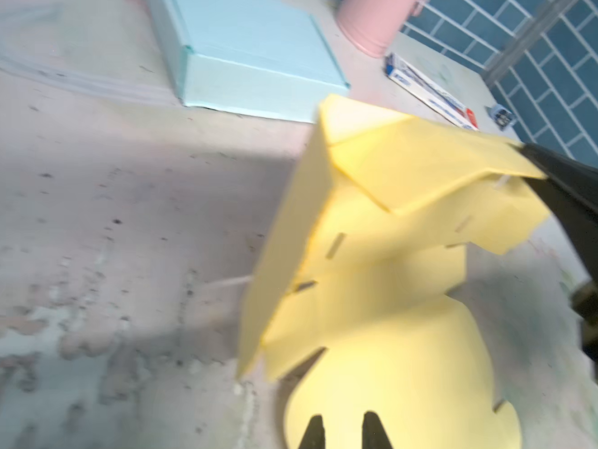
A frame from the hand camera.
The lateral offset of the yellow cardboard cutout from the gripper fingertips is 1.9 cm right.
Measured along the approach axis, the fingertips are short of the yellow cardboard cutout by 2.5 cm.
